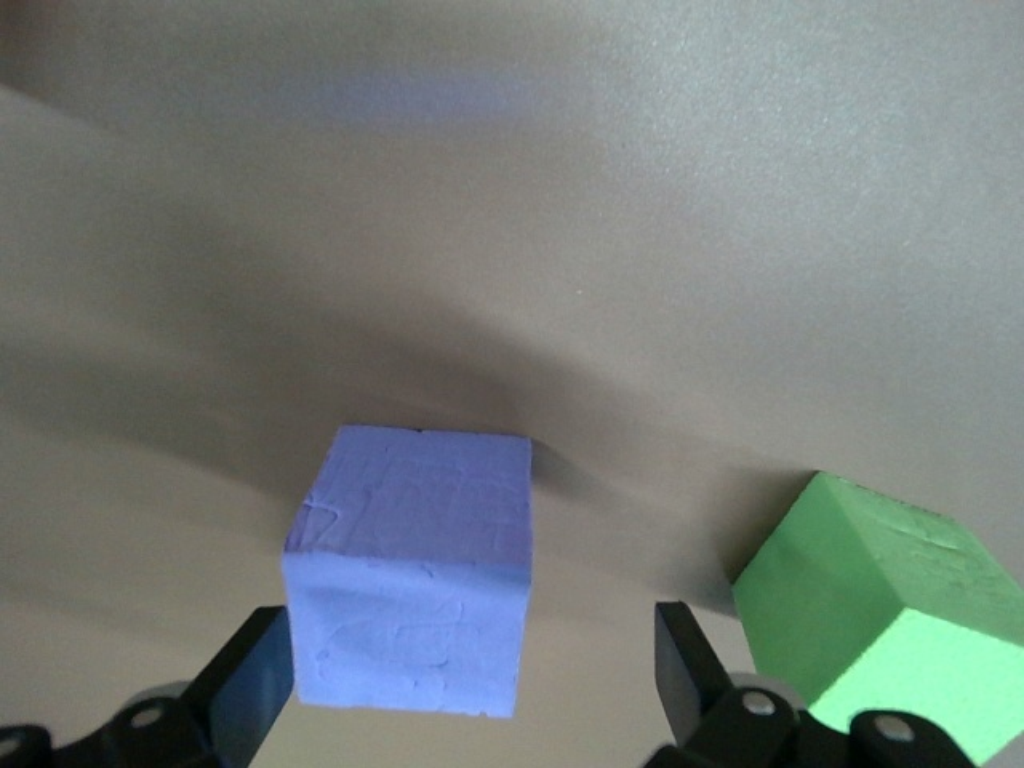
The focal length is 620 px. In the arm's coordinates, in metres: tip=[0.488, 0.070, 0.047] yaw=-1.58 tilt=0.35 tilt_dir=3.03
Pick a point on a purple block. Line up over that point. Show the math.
Purple block: pixel (407, 560)
Where the gripper would land: (475, 611)
Offset right in the picture ≈ -0.015 m
Offset up in the picture ≈ 0.024 m
Picture right, in the arm's axes = (cos(yaw), sin(yaw)) = (cos(-1.58), sin(-1.58)) = (-0.009, -1.000)
Picture up, in the arm's axes = (-sin(yaw), cos(yaw)) = (1.000, -0.009)
Move = offset right · picture right + offset up · picture up = -0.015 · (-0.009, -1.000) + 0.024 · (1.000, -0.009) = (0.024, 0.015) m
New position = tip + move = (0.488, 0.070) + (0.024, 0.015) = (0.512, 0.085) m
Distance to move = √(0.024² + 0.015²) = 0.028 m
Already lined up (within 0.02 m)? 0.028 ≥ 0.02, so no
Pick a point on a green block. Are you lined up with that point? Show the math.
Green block: pixel (872, 604)
Where the gripper would land: (475, 611)
Offset right in the picture ≈ 0.104 m
Offset up in the picture ≈ 0.003 m
Picture right, in the arm's axes = (cos(yaw), sin(yaw)) = (cos(-1.58), sin(-1.58)) = (-0.009, -1.000)
Picture up, in the arm's axes = (-sin(yaw), cos(yaw)) = (1.000, -0.009)
Move = offset right · picture right + offset up · picture up = 0.104 · (-0.009, -1.000) + 0.003 · (1.000, -0.009) = (0.002, -0.104) m
New position = tip + move = (0.488, 0.070) + (0.002, -0.104) = (0.490, -0.034) m
Distance to move = √(0.002² + (-0.104)²) = 0.104 m
Lined up (within 0.02 m)? 0.104 ≥ 0.02, so no
